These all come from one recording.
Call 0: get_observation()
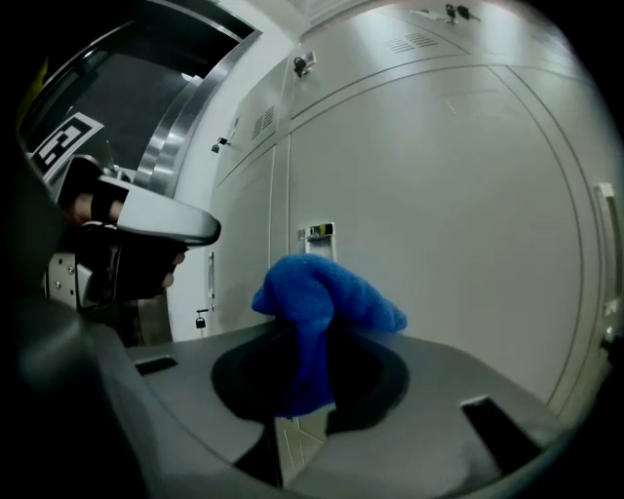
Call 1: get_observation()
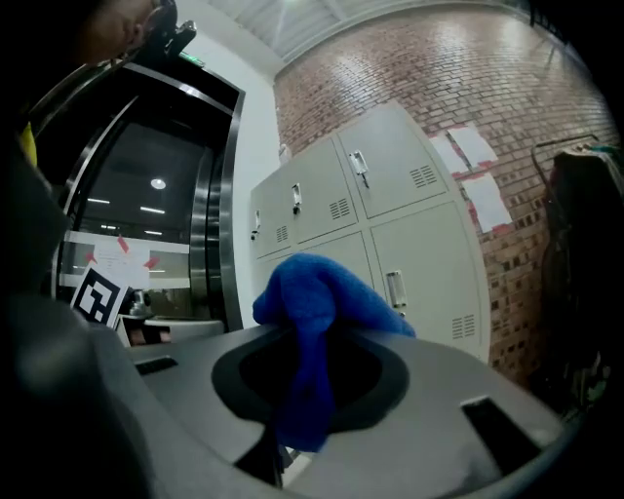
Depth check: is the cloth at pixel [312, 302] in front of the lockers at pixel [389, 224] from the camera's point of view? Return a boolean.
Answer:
true
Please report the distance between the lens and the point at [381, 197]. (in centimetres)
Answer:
41.8 cm
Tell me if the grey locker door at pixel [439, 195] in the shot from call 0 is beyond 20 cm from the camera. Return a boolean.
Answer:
false
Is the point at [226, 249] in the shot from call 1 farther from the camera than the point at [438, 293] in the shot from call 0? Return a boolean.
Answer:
true
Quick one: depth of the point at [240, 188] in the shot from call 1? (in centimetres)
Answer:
83.3 cm
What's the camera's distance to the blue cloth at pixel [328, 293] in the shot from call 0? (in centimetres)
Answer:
8.7 cm
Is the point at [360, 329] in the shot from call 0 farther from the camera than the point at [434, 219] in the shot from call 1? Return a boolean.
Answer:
false
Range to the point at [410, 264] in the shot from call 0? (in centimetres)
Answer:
8.4 cm
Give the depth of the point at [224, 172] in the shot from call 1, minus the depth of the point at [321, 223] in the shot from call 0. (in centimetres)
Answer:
61.5 cm
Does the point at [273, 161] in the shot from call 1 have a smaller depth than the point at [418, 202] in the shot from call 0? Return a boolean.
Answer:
false
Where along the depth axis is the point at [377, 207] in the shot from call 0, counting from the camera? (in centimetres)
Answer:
9.9 cm
